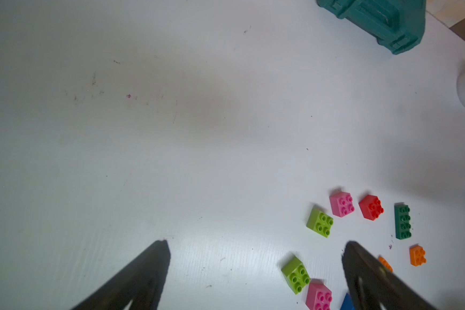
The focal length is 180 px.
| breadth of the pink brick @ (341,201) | 3.6 cm |
